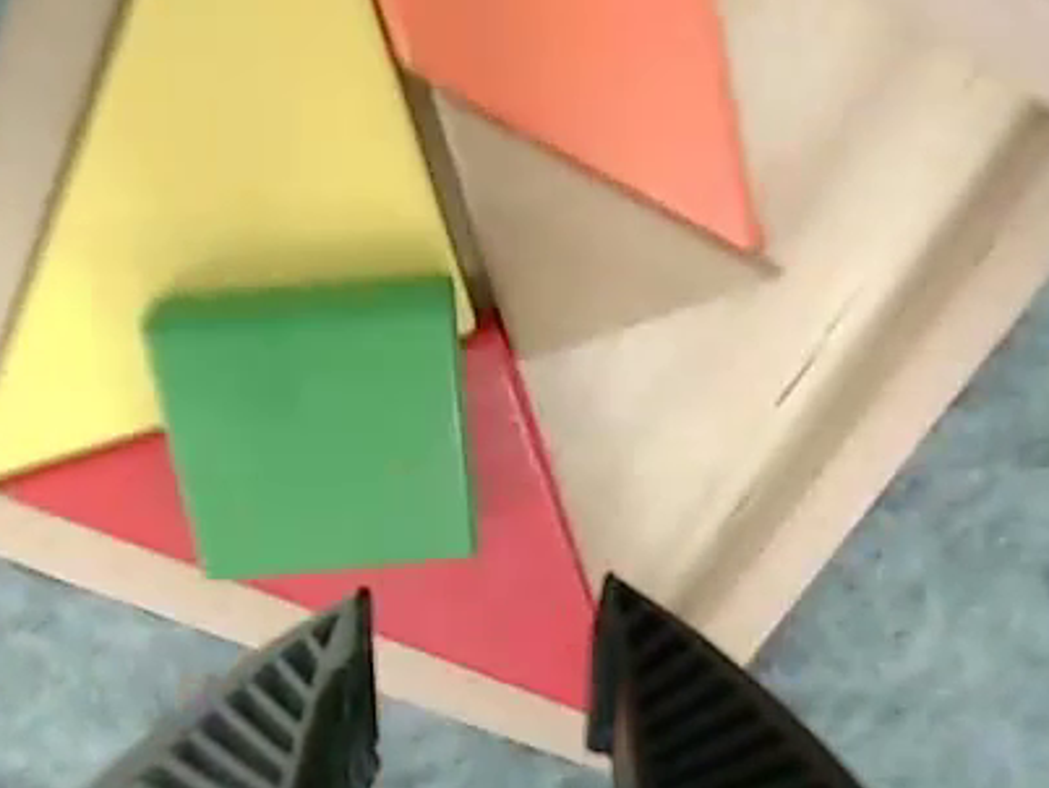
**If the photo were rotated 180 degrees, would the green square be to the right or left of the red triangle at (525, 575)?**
Right

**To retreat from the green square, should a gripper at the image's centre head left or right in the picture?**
Right

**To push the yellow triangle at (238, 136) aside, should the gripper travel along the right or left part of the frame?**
Left

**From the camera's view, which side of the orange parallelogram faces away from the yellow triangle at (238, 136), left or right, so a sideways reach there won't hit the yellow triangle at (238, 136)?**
Right

